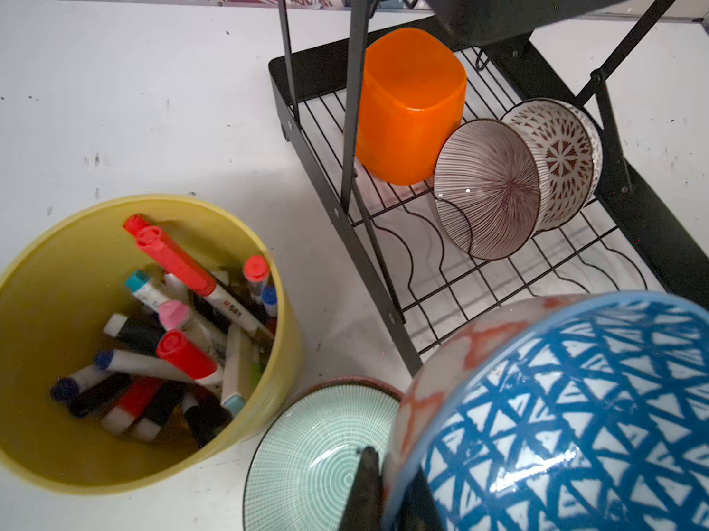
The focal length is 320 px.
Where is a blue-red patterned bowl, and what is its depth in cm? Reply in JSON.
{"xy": [599, 433], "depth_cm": 12.4}
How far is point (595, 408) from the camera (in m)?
0.123
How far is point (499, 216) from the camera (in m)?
0.301
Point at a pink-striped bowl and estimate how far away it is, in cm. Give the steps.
Pixel: (490, 187)
Edge pixels: (461, 249), (517, 129)
Apparent span = sqrt((517 - 461)**2 + (249 - 129)**2) = 132 px
Real span ~ 11.5 cm
Distance = focal length * real span / apparent span = 320 * 11.5 / 132 = 27.9 cm
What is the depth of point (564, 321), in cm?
7.2
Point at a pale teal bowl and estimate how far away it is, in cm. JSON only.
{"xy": [308, 458], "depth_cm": 22.2}
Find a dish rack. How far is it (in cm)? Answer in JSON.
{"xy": [663, 246], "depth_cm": 30.9}
